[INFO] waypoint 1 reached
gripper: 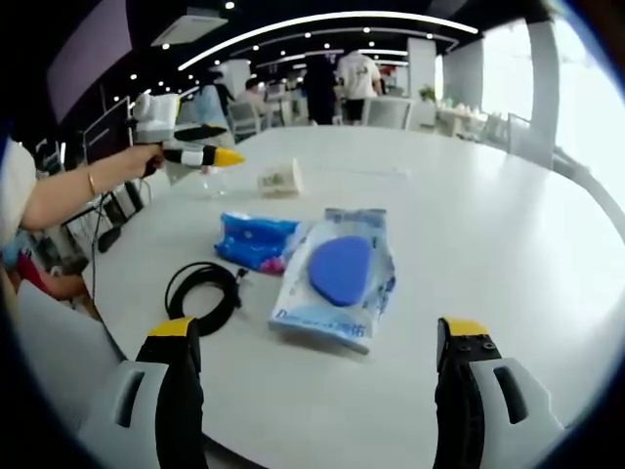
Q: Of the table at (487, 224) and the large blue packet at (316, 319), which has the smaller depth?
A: The nearer one is the large blue packet.
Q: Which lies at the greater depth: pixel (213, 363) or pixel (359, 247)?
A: Pixel (359, 247) is further away.
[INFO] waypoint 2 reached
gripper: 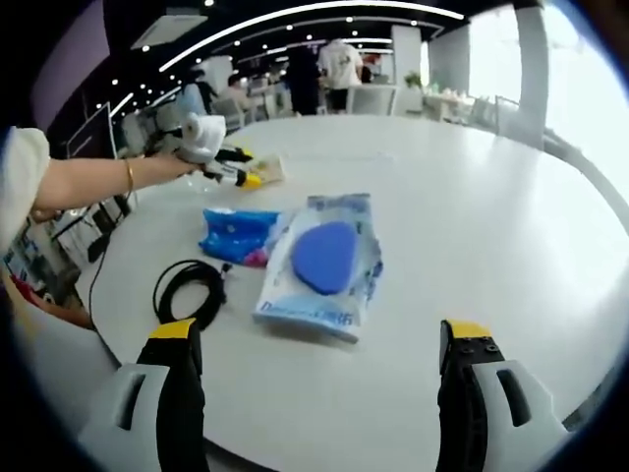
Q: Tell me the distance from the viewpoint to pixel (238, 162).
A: 39.4cm from the camera.
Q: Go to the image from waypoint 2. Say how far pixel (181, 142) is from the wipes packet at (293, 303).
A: Around 29.0cm.
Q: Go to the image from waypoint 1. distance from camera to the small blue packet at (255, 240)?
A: I'd say 29.4cm.
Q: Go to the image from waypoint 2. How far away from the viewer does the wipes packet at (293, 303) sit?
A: Depth: 19.9cm.
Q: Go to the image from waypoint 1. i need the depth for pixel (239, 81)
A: It's roughly 407.9cm from the lens.
